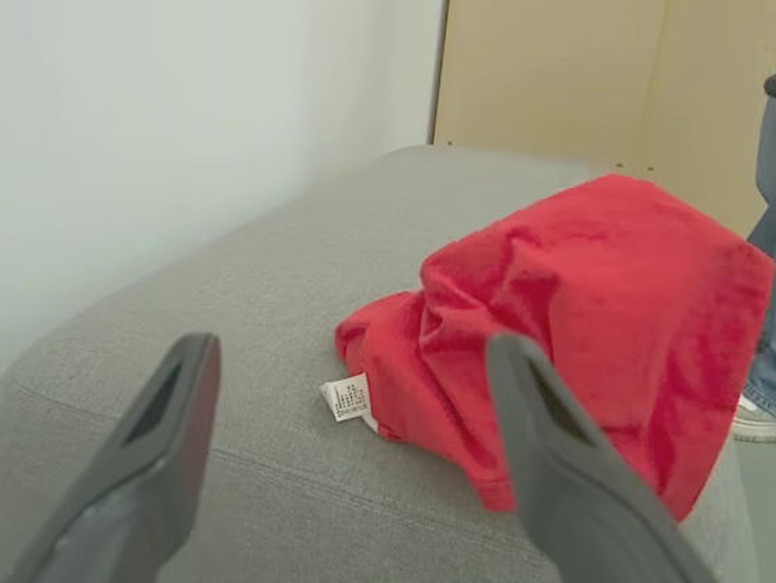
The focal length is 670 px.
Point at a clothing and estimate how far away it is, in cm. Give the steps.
Pixel: (616, 303)
Edges: (426, 259), (725, 439)
Span in pixels = sqrt((725 - 426)^2 + (439 - 259)^2) = 349 px
Actual span ≈ 21.3 cm
Depth = focal length * actual span / span in pixels = 670 * 21.3 / 349 = 40.9 cm
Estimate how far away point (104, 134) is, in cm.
82.4
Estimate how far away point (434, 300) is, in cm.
44.6
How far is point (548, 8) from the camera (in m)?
1.91
